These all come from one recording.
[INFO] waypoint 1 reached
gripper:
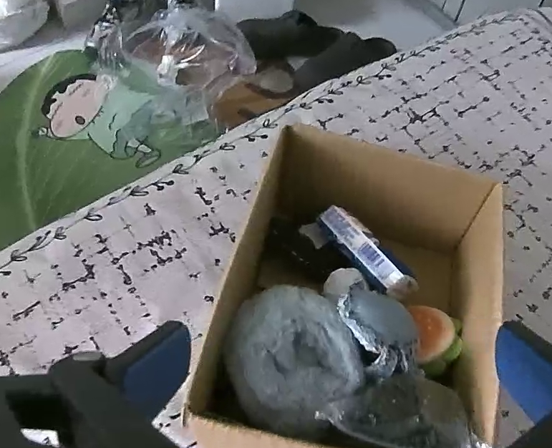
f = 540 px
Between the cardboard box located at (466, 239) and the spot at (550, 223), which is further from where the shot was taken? spot at (550, 223)
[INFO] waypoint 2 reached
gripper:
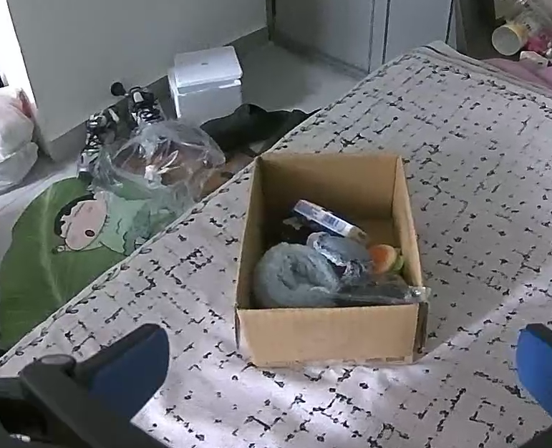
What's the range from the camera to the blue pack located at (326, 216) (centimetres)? 54.4
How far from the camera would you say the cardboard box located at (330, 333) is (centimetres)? 43.4
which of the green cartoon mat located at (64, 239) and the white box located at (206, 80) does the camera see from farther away white box
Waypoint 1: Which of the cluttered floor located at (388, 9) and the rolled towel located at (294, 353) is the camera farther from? cluttered floor
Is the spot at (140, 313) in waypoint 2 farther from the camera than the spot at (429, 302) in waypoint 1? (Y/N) Y.
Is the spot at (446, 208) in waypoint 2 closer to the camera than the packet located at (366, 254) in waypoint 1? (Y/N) N.
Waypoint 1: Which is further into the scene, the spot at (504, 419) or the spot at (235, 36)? spot at (235, 36)
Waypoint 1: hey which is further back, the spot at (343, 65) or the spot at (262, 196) spot at (343, 65)
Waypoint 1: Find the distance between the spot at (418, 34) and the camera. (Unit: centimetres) 133.5
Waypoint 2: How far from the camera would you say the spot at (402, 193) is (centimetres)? 51.8
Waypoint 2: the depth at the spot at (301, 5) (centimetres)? 172.5
